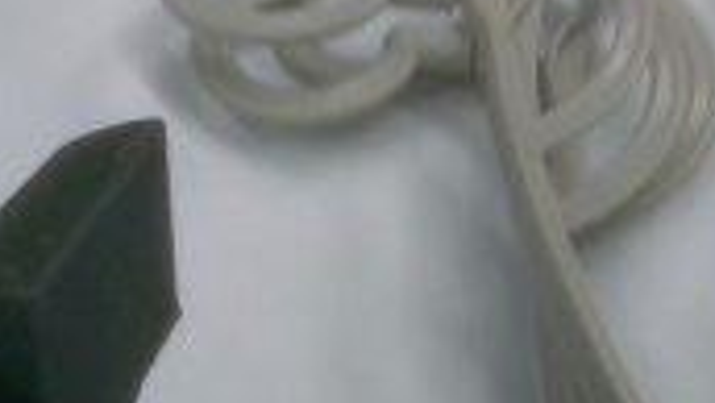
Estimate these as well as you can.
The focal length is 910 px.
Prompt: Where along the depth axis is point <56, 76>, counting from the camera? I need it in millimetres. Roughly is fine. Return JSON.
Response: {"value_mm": 249}

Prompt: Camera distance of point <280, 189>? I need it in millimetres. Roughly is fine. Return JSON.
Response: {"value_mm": 234}

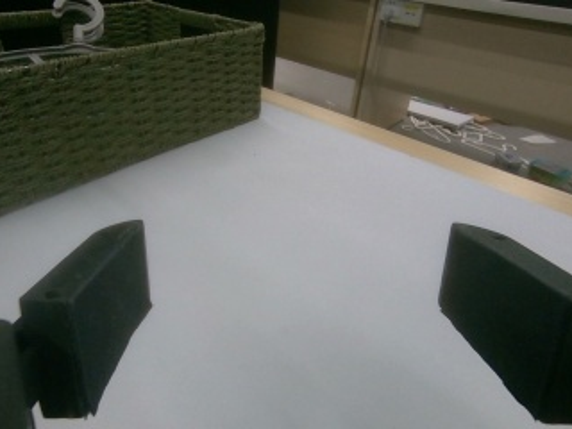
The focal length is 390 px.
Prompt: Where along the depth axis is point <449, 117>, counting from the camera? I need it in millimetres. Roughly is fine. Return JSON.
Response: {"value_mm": 2339}

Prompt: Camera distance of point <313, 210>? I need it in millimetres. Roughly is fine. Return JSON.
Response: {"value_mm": 373}

